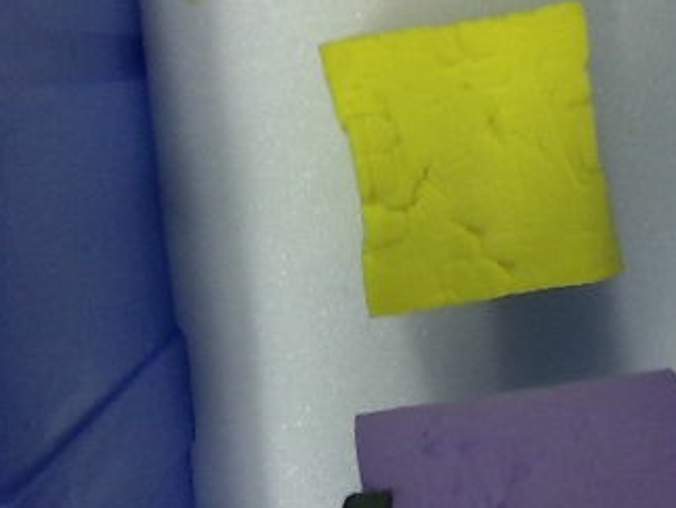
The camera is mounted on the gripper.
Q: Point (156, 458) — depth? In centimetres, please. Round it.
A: approximately 27 centimetres
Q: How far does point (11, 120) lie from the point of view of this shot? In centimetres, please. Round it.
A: approximately 20 centimetres
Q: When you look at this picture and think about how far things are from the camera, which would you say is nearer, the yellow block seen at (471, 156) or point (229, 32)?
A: the yellow block seen at (471, 156)
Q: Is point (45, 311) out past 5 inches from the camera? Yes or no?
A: yes
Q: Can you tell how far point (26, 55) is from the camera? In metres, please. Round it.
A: approximately 0.21 metres
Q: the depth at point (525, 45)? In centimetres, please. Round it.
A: approximately 20 centimetres
